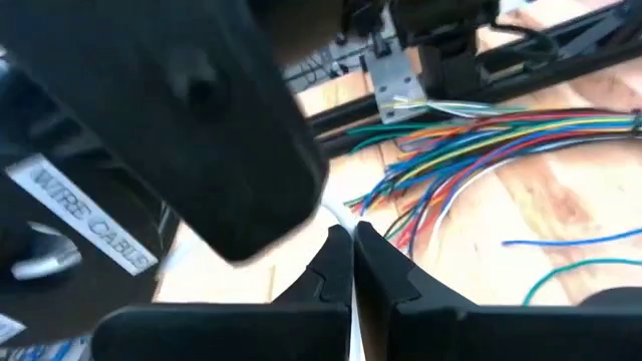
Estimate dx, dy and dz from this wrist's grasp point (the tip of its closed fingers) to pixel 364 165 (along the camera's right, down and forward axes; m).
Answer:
(0.034, -0.038, 0.238)

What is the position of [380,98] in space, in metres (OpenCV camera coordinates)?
(0.066, -0.098, 0.374)

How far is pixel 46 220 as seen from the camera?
0.09 m

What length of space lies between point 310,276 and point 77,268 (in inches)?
3.00

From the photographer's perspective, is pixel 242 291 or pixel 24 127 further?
pixel 242 291

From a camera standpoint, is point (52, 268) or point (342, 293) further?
point (52, 268)

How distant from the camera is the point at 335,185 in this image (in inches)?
13.59

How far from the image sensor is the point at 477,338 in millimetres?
35

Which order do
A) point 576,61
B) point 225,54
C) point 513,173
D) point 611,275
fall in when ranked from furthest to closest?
point 576,61 → point 513,173 → point 611,275 → point 225,54

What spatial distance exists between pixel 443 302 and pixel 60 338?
4.62 inches

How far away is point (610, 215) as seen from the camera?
21.9cm

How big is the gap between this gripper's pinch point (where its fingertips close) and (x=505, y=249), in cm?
17.4

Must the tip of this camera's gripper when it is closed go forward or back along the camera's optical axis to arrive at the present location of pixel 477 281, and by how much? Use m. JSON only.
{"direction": "forward", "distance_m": 0.115}

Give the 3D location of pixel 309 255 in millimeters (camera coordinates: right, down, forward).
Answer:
(-13, 66, 299)

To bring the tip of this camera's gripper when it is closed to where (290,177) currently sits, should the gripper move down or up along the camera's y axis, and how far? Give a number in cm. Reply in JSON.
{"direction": "up", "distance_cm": 2.0}

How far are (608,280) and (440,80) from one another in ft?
0.70

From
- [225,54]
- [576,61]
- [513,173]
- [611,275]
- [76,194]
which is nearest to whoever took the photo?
[225,54]

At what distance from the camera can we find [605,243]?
20.9cm

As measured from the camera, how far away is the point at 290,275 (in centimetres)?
29.3

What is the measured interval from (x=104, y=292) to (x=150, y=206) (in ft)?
0.10

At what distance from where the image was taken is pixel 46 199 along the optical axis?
0.09m

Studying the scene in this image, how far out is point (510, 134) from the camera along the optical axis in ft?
0.90

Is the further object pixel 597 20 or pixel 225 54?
pixel 597 20

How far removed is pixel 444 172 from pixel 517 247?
8.5 cm

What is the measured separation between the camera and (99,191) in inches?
3.55

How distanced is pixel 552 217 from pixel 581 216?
0.056ft

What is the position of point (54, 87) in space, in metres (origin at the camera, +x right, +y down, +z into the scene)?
(-0.025, -0.009, 0.030)
